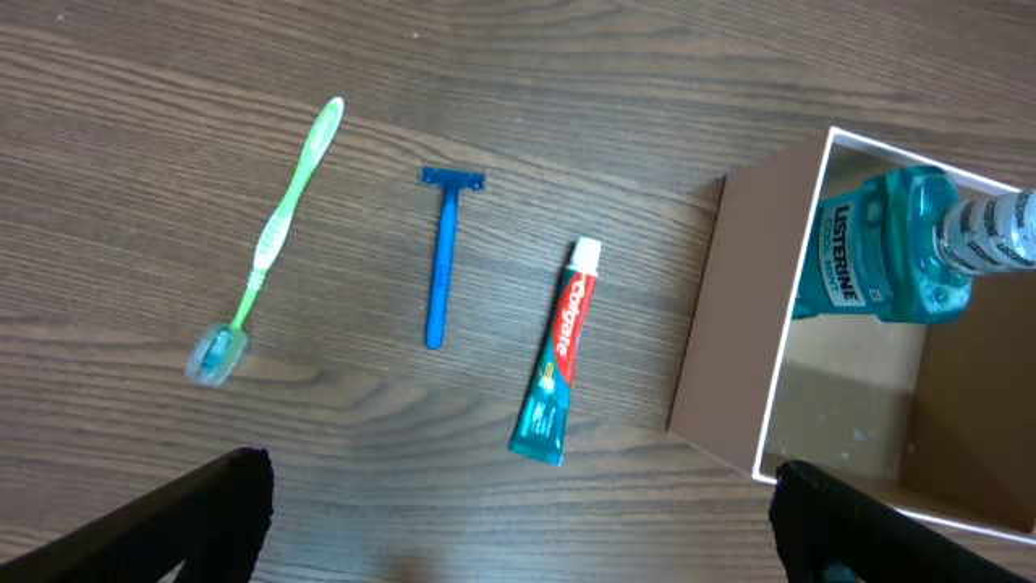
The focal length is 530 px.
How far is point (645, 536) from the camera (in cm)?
35.3
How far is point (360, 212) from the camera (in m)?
0.332
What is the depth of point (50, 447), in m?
0.301
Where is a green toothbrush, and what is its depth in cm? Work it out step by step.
Pixel: (217, 353)
Edges: (202, 382), (339, 123)
Size in the image = √((339 − 202)² + (382 − 123)²) = 293 px
Real size ≈ 17.5 cm
Depth = focal length × real size ÷ size in the image = 530 × 17.5 ÷ 293 = 31.7 cm
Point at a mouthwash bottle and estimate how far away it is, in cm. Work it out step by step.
Pixel: (904, 240)
Edges: (912, 321), (921, 165)
Size in the image = √((921 − 912)² + (321 − 165)²) = 156 px
Real size ≈ 7.5 cm
Depth = focal length × real size ÷ size in the image = 530 × 7.5 ÷ 156 = 25.5 cm
